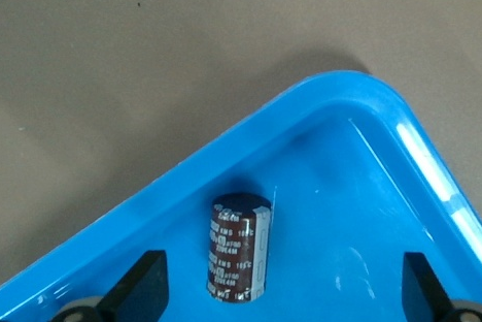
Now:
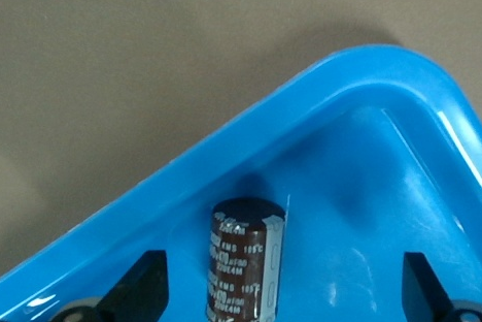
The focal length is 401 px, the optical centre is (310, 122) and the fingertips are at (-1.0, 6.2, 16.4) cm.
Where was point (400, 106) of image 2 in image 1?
[363, 118]
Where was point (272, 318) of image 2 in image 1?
[261, 290]
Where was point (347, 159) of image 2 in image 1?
[322, 159]
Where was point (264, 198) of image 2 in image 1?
[253, 193]
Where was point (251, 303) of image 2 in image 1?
[244, 277]
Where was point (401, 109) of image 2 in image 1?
[364, 121]
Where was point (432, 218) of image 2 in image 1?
[392, 208]
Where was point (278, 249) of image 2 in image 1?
[266, 233]
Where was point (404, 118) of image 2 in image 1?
[367, 127]
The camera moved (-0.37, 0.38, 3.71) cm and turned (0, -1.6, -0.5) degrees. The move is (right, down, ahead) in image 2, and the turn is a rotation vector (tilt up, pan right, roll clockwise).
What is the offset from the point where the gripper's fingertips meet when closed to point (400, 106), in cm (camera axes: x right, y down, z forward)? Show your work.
Same point in image 1: (363, 118)
Lens distortion: small
Without the rotation = (363, 118) rotated by (0, 1.6, 0.5) degrees = (374, 118)
Shift in x = 374 - 400 = -26 px
Pixels from centre = 374 - 310 = 64 px
Depth = (focal length · move right - pixels from centre · move ahead) / shift = (401 · (-0.37) - 64 · 3.71) / (-26) = (-148.37 - 237.44) / (-26) = -385.81 / (-26) = 14.8 cm
Right of the camera = (x - centre x) · depth / focal length = (400 - 310) · 14.8 / 401 = 3.3 cm
Down from the camera = (y - centre y) · depth / focal length = (106 - 122) · 14.8 / 401 = -0.6 cm
From the fingertips = (right, down, depth) - fingertips = (3.3, -0.6, 14.8) - (-1.0, 6.2, 16.4) = (4.3, -6.8, -1.6) cm
Between the fingers? no
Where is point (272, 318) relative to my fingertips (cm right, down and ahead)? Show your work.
Same point in image 1: (261, 290)
Lens distortion: small
Without the rotation = (261, 290) rotated by (0, 1.6, 0.5) degrees = (271, 289)
Shift in y = 289 - 318 = -29 px
Pixels from centre = 289 - 122 = 167 px
Depth = (focal length · move down - pixels from centre · move ahead) / shift = (401 · 0.38 - 167 · 3.71) / (-29) = (152.38 - 619.57) / (-29) = -467.19 / (-29) = 16.1 cm
Right of the camera = (x - centre x) · depth / focal length = (272 - 310) · 16.1 / 401 = -1.5 cm
Down from the camera = (y - centre y) · depth / focal length = (318 - 122) · 16.1 / 401 = 7.9 cm
From the fingertips = (right, down, depth) - fingertips = (-1.5, 7.9, 16.1) - (-1.0, 6.2, 16.4) = (-0.5, 1.7, -0.3) cm
Between the fingers? maybe
